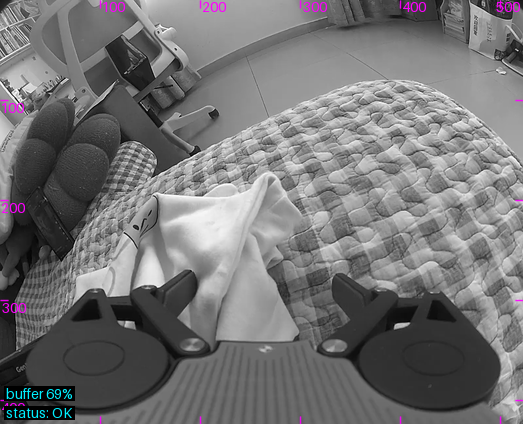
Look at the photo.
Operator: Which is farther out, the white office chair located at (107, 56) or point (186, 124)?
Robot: Point (186, 124) is deeper.
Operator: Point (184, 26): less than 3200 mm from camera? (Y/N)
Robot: Y
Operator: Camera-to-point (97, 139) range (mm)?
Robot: Somewhere near 434 mm.
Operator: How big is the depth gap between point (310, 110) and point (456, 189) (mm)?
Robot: 122 mm more distance.
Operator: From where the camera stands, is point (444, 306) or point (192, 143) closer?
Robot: Point (444, 306) is closer to the camera.
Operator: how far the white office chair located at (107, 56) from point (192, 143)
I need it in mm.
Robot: Roughly 648 mm.
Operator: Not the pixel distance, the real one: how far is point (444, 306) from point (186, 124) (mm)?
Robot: I get 1341 mm.
